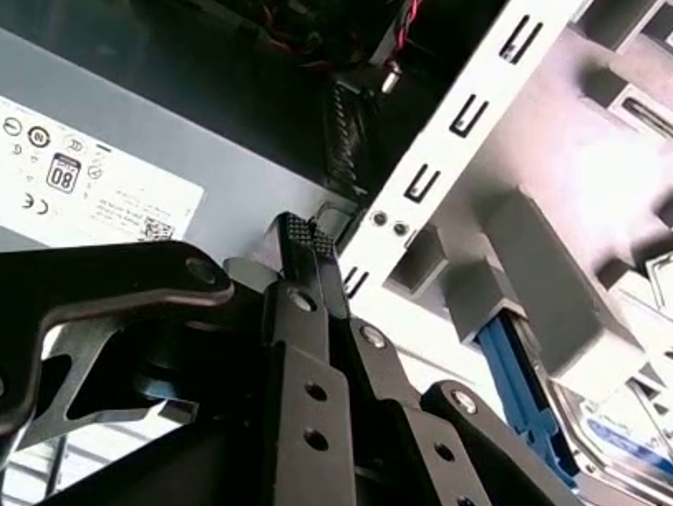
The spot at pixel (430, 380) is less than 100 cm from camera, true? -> Yes.
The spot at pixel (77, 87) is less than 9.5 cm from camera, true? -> No.
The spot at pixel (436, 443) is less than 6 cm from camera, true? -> No.
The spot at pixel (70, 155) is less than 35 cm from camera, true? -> Yes.
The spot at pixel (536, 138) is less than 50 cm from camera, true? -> Yes.
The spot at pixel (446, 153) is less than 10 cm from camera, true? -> No.
